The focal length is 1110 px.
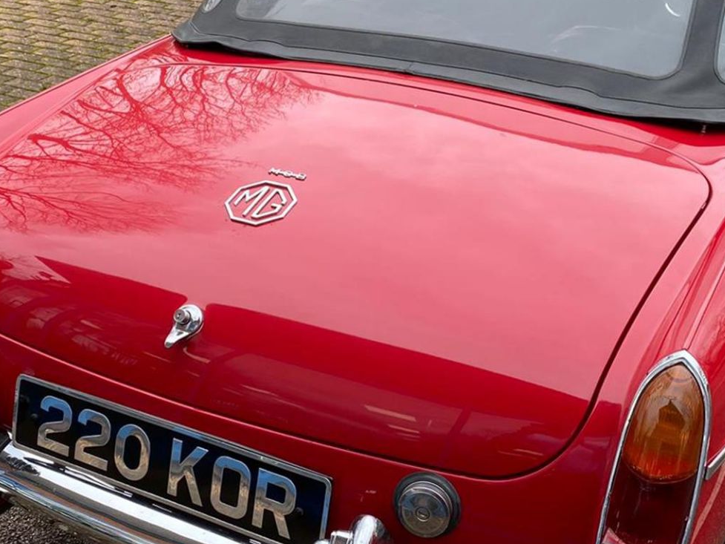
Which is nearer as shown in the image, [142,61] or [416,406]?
[416,406]

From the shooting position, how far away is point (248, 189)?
2.31 m

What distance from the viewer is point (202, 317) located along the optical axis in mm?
2062

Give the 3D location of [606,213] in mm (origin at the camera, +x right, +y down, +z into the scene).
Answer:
(483, -117, 2213)

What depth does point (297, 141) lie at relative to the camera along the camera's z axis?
247 centimetres

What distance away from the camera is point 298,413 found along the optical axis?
2.01 m

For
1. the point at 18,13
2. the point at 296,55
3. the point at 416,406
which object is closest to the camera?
the point at 416,406

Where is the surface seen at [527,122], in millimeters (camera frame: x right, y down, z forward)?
(376, -341, 2542)

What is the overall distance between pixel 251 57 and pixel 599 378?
148 centimetres

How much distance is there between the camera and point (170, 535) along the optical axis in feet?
6.91

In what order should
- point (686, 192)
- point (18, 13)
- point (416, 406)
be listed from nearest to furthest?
point (416, 406), point (686, 192), point (18, 13)

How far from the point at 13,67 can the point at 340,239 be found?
4343 millimetres

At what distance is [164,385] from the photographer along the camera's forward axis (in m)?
2.10

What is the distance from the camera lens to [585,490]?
1901mm

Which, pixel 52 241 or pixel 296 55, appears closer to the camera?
pixel 52 241

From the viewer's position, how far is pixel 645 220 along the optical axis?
2.21 meters

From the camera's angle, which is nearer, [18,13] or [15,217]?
[15,217]

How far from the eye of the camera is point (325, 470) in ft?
6.60

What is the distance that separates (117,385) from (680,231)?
1.14m

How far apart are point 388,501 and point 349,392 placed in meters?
0.21

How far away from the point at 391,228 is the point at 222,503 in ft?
2.03

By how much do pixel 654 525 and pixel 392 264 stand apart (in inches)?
25.6

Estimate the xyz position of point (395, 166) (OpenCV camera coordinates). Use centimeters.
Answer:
(7, -22, 236)
